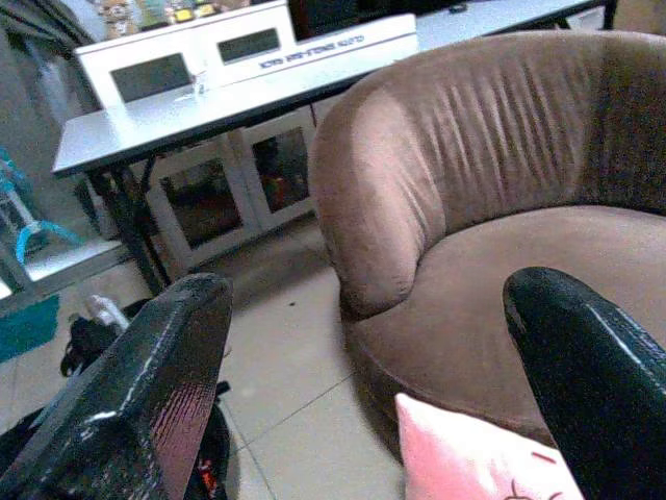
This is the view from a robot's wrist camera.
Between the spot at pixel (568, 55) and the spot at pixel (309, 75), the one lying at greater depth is the spot at pixel (309, 75).
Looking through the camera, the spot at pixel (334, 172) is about 72.9 centimeters away.
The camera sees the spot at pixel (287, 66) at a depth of 123.2 centimeters.
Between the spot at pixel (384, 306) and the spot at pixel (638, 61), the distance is 70.5 centimeters.
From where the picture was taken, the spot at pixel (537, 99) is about 89.9 centimeters away.
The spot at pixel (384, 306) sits 76.4 centimeters from the camera.
